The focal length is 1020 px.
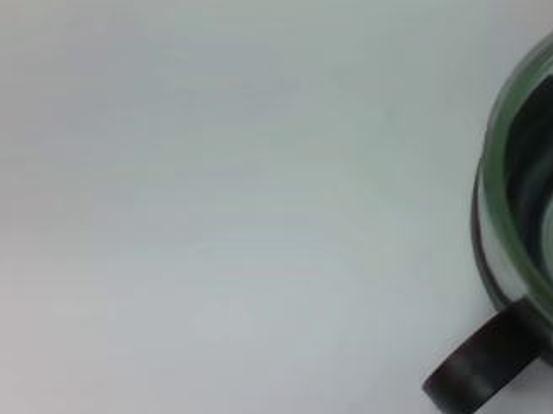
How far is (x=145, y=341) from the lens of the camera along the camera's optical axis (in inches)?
9.35

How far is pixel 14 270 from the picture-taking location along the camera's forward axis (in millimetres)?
245

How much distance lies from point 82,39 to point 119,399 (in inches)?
3.54

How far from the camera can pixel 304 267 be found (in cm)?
23.9

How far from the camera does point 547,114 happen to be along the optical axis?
220 millimetres

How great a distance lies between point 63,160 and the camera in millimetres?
252

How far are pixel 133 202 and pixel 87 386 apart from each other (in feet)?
0.142

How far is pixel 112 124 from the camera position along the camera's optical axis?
0.253 metres

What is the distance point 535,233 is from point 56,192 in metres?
0.113

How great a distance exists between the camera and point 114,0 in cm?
26.3

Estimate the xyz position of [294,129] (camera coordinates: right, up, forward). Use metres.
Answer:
(0.004, 0.019, 0.249)

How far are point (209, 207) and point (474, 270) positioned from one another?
64 mm

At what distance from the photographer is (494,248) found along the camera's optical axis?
0.195m

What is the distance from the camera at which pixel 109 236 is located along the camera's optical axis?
24.5cm

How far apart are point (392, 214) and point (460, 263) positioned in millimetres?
20

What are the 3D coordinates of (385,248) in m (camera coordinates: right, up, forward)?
(0.026, -0.010, 0.239)

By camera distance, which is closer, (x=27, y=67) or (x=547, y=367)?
(x=547, y=367)

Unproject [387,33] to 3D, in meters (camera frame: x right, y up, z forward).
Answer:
(0.028, 0.044, 0.254)
